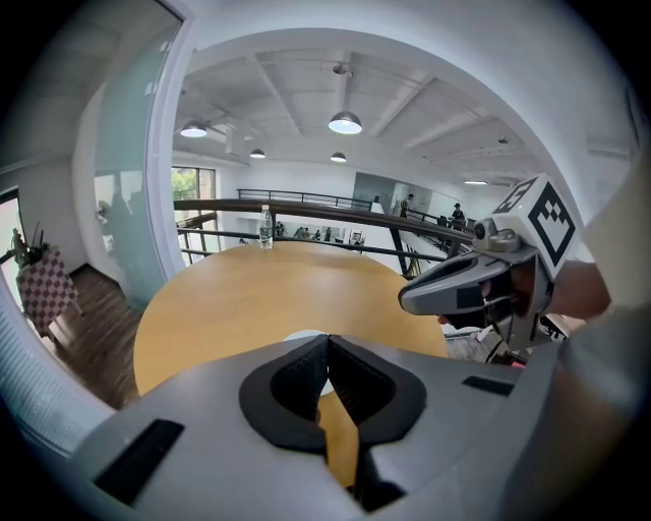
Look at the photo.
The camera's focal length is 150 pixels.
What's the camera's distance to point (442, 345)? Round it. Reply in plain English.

Roughly 33 cm from the viewpoint.

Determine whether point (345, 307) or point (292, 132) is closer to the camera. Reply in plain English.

Point (345, 307), it seems.

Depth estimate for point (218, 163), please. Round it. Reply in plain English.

Estimated at 440 cm.

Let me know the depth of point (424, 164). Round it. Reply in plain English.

The camera is 539 cm from point (424, 164).

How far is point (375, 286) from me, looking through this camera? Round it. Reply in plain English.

Estimated at 58 cm.

